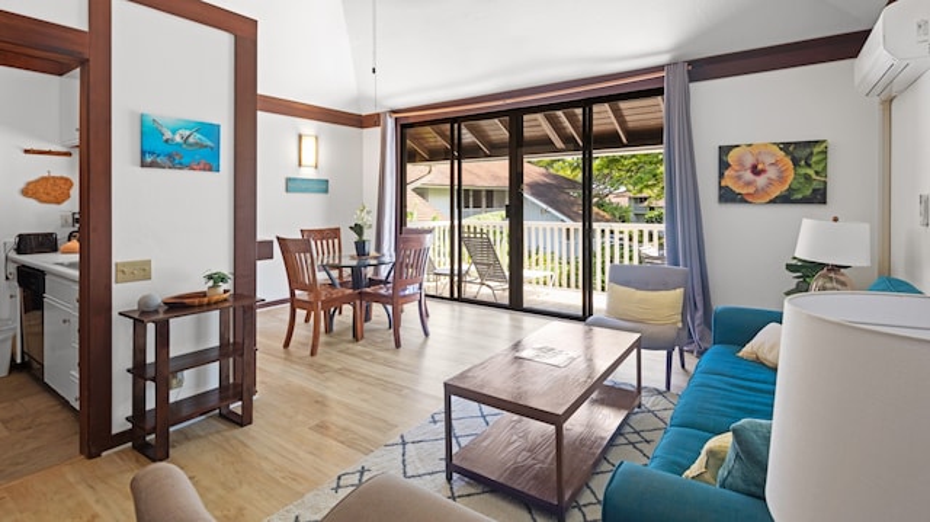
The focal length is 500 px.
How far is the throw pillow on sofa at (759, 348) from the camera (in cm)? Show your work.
Edge pixels: (772, 322), (771, 368)
Physical size ≈ 25.6 cm
Size in pixels = √((772 − 771)² + (368 − 322)²) = 46 px
Depth = focal length × physical size ÷ size in pixels = 500 × 25.6 ÷ 46 = 278.3 cm
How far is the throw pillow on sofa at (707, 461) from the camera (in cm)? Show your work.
Edge pixels: (727, 431), (706, 483)
Physical size ≈ 15.8 cm
Size in pixels = √((727 − 706)² + (483 − 431)²) = 56 px
Depth = focal length × physical size ÷ size in pixels = 500 × 15.8 ÷ 56 = 141.1 cm
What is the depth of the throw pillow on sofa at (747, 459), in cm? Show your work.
Edge pixels: (748, 418), (740, 493)
Physical size ≈ 18.1 cm
Size in pixels = √((748 − 740)² + (493 − 418)²) = 75 px
Depth = focal length × physical size ÷ size in pixels = 500 × 18.1 ÷ 75 = 120.7 cm
